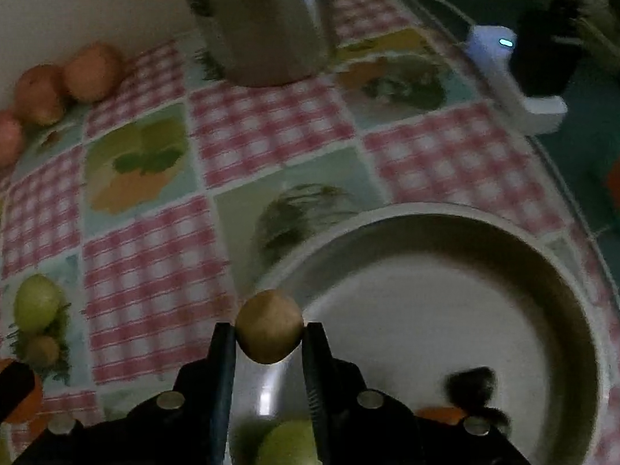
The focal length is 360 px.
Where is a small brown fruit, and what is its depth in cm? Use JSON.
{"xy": [270, 324], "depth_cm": 11.8}
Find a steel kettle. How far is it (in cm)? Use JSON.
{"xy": [267, 24], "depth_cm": 24.4}
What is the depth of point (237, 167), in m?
0.27
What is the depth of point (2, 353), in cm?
26.4
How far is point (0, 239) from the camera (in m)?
0.32
